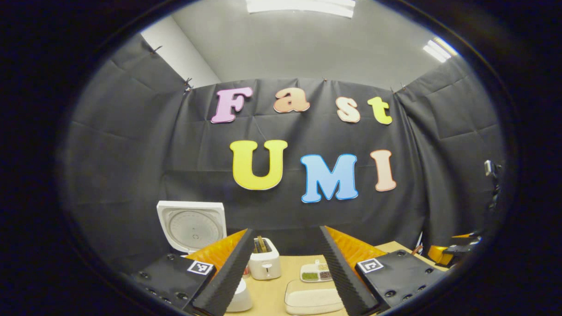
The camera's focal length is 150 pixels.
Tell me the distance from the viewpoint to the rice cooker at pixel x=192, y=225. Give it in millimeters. It's roughly 442 millimeters from the lens.
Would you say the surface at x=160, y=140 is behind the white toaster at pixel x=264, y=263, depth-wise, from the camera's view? yes
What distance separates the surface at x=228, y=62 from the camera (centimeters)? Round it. I'd estimate 205 centimeters.
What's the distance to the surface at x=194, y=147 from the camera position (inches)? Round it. Approximately 37 inches.
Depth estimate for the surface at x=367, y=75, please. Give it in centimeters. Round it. 204 centimeters, roughly.
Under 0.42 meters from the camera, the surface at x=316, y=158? no
